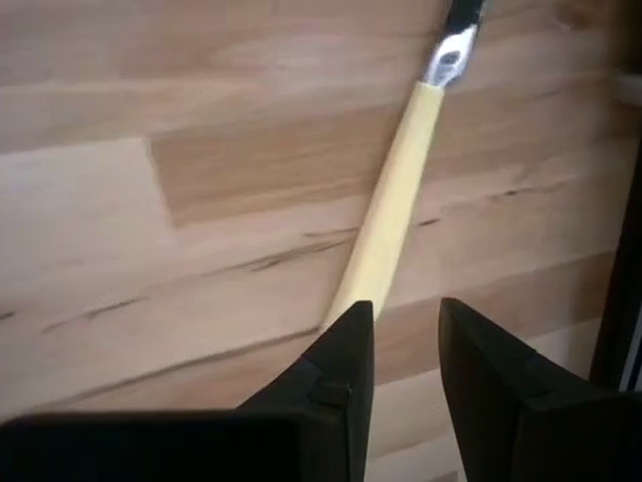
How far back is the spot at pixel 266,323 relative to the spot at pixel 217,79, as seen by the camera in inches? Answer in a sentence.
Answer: Subtracting the depth of the spot at pixel 217,79 from that of the spot at pixel 266,323 gives 1.7 inches.
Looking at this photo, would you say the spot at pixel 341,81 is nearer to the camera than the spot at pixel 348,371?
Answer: no
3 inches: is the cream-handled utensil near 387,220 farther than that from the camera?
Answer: yes
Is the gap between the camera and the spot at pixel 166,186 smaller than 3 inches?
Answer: no
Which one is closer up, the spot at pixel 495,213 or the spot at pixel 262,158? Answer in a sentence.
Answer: When the spot at pixel 495,213 and the spot at pixel 262,158 are compared by distance to the camera, the closer is the spot at pixel 262,158.
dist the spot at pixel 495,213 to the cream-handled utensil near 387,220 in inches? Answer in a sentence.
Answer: The spot at pixel 495,213 and the cream-handled utensil near 387,220 sit about 2.0 inches from each other.
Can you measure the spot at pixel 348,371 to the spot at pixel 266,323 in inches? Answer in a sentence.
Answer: distance from the spot at pixel 348,371 to the spot at pixel 266,323 is roughly 4.4 inches
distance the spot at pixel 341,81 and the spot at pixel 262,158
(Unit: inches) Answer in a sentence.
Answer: The spot at pixel 262,158 lies at a distance from the spot at pixel 341,81 of about 1.4 inches.
